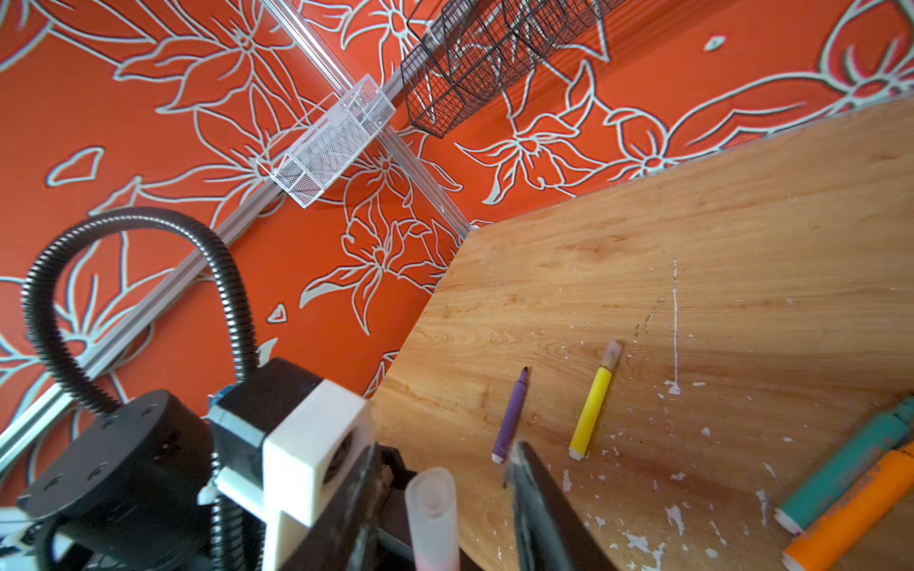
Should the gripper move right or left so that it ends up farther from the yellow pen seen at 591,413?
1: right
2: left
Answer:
2
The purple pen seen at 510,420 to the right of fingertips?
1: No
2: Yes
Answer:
2
